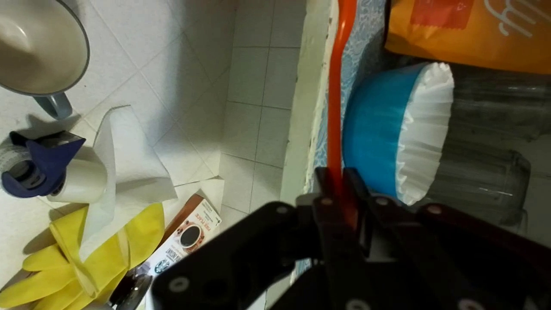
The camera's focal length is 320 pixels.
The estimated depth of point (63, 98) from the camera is 32.7 centimeters.
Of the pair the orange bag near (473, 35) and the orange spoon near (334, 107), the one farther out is the orange bag.
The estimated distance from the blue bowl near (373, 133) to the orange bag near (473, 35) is 11.7 centimeters.
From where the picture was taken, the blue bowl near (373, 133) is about 23.2 centimeters away.
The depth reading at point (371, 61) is 27.6 centimeters.
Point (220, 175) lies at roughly 67.9 centimeters from the camera.
